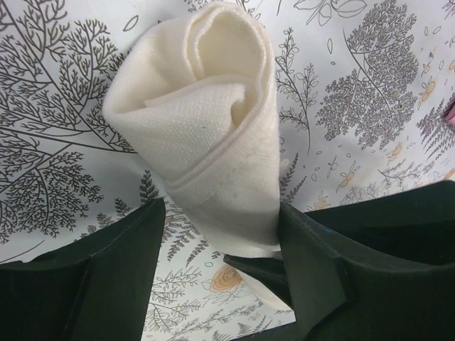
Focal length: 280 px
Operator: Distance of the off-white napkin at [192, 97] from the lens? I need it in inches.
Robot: Seen from the camera, the off-white napkin at [192, 97] lies at a depth of 4.0 in.
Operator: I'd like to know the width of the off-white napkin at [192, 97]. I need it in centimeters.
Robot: The true width of the off-white napkin at [192, 97] is 6.1 cm.
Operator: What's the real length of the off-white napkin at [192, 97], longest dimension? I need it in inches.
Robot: The length of the off-white napkin at [192, 97] is about 3.5 in.
